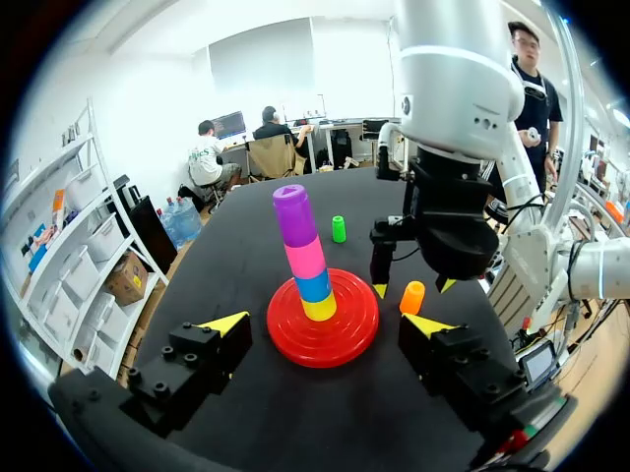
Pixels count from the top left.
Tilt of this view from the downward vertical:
54°
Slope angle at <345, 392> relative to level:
0°
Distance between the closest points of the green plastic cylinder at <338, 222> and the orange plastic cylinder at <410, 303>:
19.5 cm
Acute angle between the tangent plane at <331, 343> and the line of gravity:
88°
